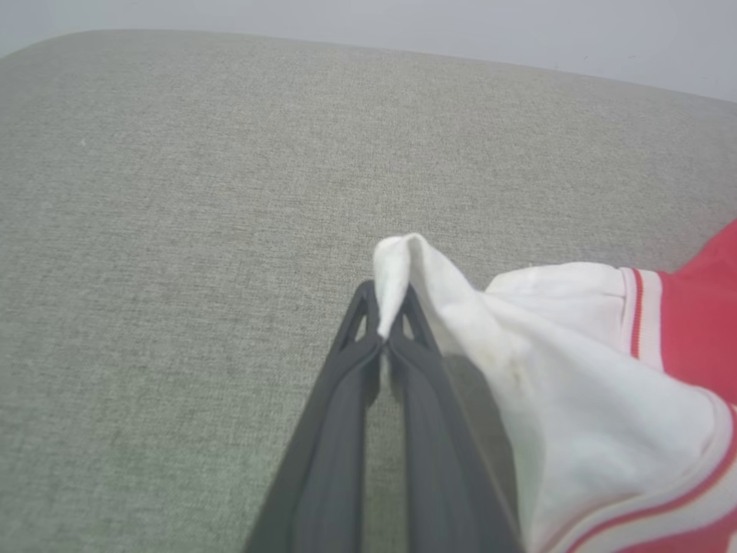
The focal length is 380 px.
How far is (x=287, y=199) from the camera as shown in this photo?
0.643 feet

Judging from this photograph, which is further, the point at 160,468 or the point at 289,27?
the point at 289,27

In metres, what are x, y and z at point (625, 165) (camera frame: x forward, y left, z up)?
(0.234, -0.172, 0.075)

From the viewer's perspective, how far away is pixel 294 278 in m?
0.167

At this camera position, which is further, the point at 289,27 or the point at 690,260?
the point at 289,27

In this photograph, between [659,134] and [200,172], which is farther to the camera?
[659,134]

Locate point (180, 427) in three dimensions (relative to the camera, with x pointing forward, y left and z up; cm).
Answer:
(13.3, 6.4, -5.2)

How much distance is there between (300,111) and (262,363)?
181mm

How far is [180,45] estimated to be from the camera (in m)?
0.331

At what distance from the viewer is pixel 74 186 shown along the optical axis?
198mm

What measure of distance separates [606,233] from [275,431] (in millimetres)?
188

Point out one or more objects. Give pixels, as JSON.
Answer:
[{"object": "white sleeve", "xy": [401, 260]}]

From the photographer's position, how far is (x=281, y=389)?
141 mm

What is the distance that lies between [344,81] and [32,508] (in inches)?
11.82

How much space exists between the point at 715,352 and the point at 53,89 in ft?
1.381

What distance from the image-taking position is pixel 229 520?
0.120m

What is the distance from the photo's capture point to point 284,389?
14.1 centimetres

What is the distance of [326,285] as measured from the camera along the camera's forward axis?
0.165 meters
